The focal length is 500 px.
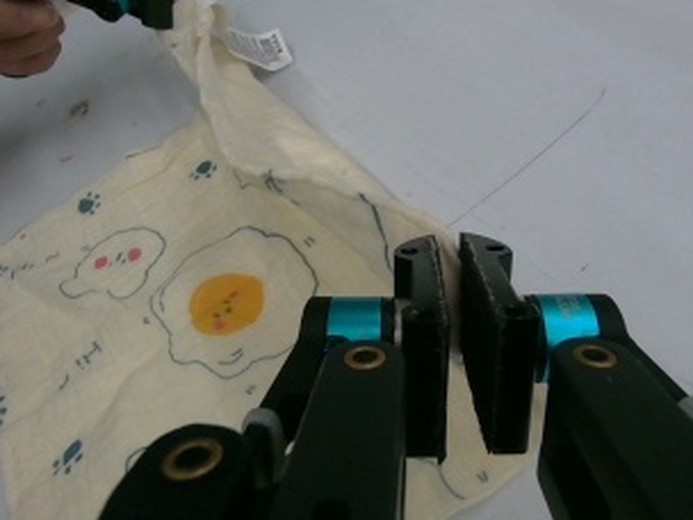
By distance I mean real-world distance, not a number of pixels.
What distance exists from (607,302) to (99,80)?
42.9cm

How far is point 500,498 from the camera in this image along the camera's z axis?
0.509 feet

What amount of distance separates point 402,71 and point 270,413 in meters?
0.26

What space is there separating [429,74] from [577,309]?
0.23 meters

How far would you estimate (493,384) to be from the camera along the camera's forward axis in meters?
0.08

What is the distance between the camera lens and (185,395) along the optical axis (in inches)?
8.65

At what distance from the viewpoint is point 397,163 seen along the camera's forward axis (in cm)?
24.9

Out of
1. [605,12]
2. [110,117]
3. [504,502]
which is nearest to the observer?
[504,502]

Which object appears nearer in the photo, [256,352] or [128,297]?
[256,352]

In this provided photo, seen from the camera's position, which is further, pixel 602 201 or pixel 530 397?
pixel 602 201

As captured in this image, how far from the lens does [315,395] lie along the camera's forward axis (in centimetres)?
6.2

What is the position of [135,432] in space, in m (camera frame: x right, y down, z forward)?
(-0.088, 0.073, 0.218)

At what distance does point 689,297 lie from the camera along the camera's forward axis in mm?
165

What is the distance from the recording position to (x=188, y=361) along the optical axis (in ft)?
0.75

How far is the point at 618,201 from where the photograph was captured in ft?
0.64

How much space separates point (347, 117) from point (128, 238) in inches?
5.52

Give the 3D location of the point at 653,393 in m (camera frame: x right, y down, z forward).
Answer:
(0.038, 0.017, 0.058)

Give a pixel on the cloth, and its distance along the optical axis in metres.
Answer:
(197, 295), 0.248 metres
